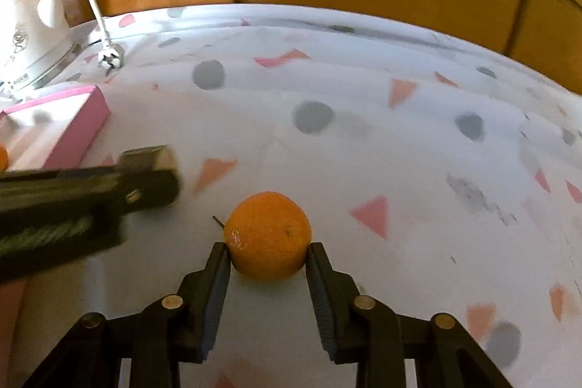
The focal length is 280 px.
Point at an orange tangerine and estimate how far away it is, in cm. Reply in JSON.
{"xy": [269, 234], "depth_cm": 10.8}
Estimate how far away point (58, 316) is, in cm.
11.2
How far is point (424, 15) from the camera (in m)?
0.261
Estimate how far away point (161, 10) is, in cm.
31.5
